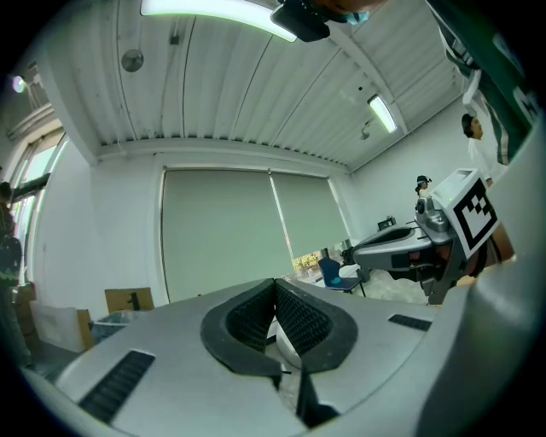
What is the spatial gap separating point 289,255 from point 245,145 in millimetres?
2106

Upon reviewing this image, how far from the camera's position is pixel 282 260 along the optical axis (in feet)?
6.764

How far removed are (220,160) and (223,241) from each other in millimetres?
1347

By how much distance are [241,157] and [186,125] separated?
104.9 centimetres

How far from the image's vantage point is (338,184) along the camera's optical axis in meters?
3.375

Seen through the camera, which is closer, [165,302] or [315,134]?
[165,302]

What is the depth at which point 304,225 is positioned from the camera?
99.52 inches

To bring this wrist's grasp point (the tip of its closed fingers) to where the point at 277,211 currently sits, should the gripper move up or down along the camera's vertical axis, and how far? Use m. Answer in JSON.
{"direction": "up", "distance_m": 0.138}

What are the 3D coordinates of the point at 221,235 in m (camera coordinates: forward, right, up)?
(1.772, -0.745, -0.278)

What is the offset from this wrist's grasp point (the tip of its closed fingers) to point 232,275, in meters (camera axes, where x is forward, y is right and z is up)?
(1.534, -0.569, -0.767)

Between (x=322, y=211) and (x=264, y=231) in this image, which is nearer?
(x=264, y=231)

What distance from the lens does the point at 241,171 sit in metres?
2.302

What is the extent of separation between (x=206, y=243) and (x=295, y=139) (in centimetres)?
249.4

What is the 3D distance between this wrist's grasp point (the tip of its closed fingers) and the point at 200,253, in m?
1.806

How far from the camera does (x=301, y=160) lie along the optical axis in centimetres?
277.2

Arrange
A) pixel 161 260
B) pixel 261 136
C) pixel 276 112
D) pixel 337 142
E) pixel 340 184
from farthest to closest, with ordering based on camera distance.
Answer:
pixel 340 184 → pixel 337 142 → pixel 261 136 → pixel 276 112 → pixel 161 260

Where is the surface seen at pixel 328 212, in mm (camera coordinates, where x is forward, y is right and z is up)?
(3046, 1353, 93)

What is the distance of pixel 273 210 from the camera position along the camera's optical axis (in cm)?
232.3

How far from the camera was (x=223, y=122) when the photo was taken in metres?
1.655

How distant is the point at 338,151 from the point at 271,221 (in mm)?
2694

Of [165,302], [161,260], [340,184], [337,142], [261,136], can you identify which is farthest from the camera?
[340,184]

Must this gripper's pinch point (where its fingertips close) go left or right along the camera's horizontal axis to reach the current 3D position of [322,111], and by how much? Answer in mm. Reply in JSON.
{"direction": "right", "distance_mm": 843}

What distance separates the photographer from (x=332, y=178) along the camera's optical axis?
350.5cm

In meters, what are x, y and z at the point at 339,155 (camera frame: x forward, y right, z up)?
(3.288, 1.923, 1.735)

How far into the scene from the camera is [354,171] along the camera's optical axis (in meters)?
3.919

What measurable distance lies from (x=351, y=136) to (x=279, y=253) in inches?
123.28

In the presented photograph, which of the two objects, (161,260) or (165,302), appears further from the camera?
(161,260)
